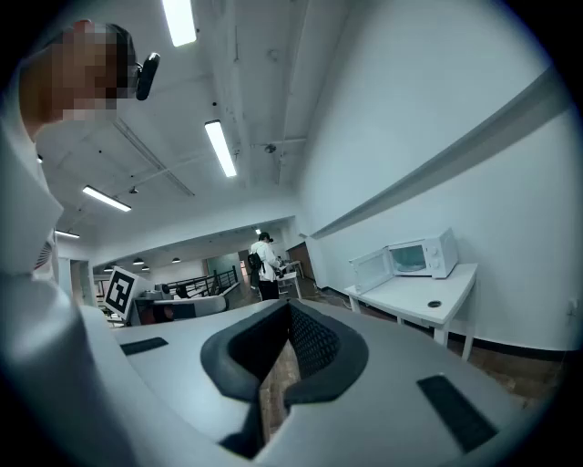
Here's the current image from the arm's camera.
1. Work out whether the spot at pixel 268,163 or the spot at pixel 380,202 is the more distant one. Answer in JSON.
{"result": "spot at pixel 268,163"}
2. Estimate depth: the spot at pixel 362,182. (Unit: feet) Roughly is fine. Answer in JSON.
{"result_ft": 4}
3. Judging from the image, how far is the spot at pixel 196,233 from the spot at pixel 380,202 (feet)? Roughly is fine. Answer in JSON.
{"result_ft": 14}
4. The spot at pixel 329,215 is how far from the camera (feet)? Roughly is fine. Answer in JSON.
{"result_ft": 8}
